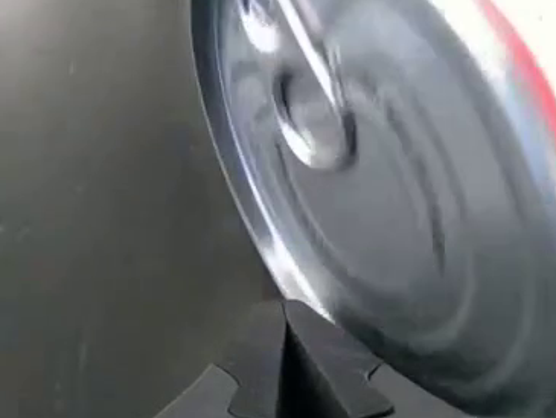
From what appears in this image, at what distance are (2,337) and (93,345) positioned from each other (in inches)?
0.82

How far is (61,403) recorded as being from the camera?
9.6 cm

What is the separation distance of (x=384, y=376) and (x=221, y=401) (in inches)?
0.95

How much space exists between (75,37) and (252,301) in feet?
0.33

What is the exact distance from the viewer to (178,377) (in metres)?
0.10

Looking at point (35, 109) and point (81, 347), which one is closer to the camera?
point (81, 347)

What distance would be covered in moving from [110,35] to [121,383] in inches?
4.14

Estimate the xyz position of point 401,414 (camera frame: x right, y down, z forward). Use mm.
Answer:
(15, 25, 60)

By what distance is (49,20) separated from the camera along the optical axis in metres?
0.15

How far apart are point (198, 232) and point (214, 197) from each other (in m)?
0.01

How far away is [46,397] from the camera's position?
9.6cm

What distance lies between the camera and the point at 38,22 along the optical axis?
0.15 m

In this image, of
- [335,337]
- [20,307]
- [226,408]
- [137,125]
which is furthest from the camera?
[137,125]

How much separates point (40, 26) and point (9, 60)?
1.5 centimetres

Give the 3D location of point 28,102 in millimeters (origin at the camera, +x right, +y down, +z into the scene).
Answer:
(-71, -30, 137)

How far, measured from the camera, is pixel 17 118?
0.440ft

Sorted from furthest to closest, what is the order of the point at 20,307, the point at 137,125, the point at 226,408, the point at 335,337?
1. the point at 137,125
2. the point at 20,307
3. the point at 335,337
4. the point at 226,408

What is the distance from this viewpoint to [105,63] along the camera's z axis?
0.477 ft

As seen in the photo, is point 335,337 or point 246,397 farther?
point 335,337

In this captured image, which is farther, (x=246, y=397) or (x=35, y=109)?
(x=35, y=109)

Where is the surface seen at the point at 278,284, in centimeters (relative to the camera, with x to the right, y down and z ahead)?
(0.0, 1.8, 11.6)

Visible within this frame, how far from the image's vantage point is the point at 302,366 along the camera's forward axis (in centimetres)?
8.2

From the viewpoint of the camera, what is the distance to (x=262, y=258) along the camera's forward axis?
0.12 metres
